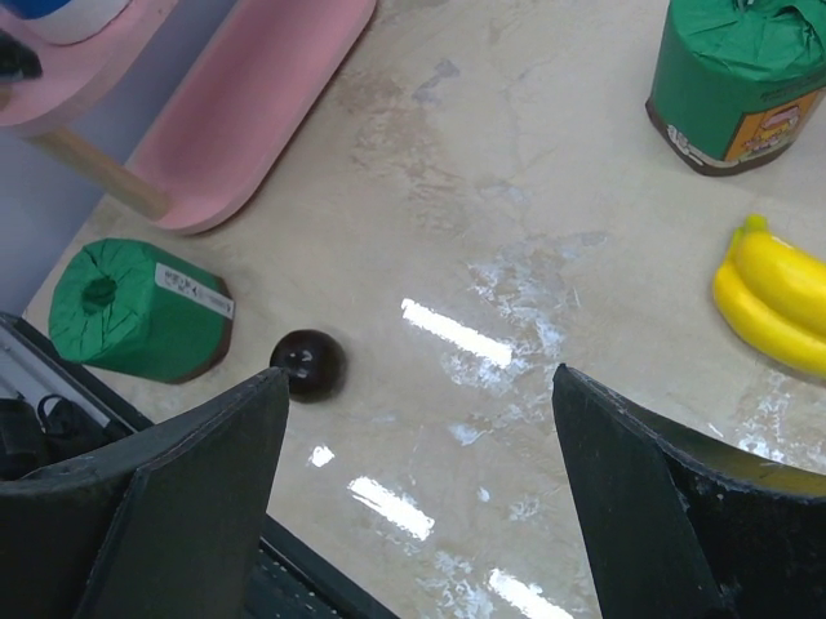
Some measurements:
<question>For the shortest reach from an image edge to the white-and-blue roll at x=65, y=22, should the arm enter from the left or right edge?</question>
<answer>left</answer>
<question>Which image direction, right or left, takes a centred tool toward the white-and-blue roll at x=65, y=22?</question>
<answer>left</answer>
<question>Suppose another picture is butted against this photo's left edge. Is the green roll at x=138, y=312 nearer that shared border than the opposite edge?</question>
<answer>yes</answer>
